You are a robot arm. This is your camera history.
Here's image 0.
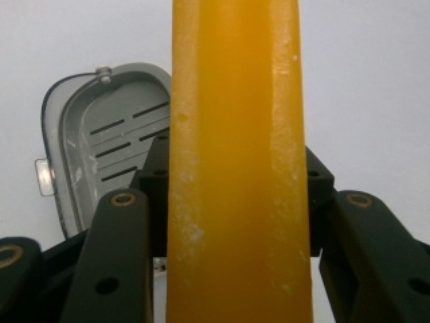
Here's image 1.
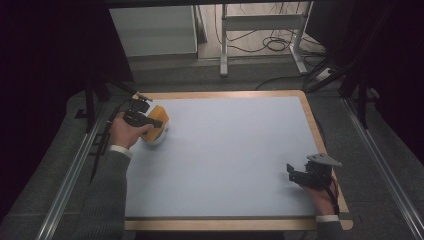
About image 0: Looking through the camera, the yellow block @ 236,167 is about 3 inches away.
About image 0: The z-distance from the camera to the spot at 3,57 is 9 inches.
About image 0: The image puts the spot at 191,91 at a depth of 3 inches.
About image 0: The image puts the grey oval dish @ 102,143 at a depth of 7 inches.
